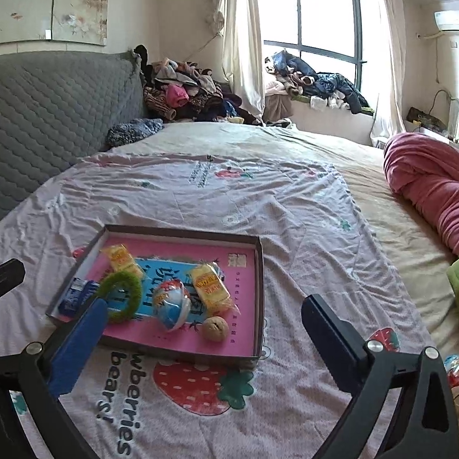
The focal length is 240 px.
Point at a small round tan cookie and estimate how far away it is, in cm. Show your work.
Pixel: (215, 330)
Edges: (201, 329), (229, 329)
Span in pixels = 229 - 201 = 28 px
True span: about 3.3 cm
Depth = focal length * true span / span in pixels = 240 * 3.3 / 28 = 28.3 cm
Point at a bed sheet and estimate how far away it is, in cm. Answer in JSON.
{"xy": [394, 233], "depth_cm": 45.2}
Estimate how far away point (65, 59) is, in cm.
76.4
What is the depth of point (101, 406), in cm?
19.3
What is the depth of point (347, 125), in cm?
217.1
